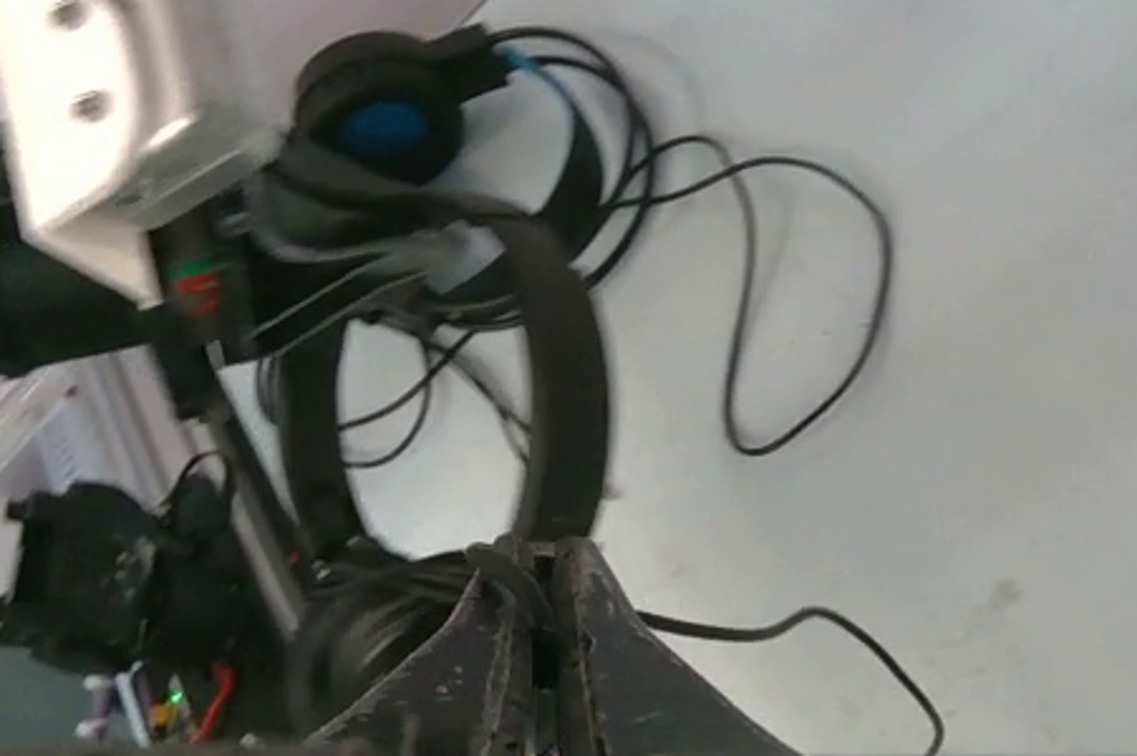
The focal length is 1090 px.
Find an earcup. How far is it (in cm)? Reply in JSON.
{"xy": [374, 99], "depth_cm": 61.1}
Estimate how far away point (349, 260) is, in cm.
32.6
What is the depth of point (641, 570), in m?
0.516
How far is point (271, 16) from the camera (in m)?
0.731
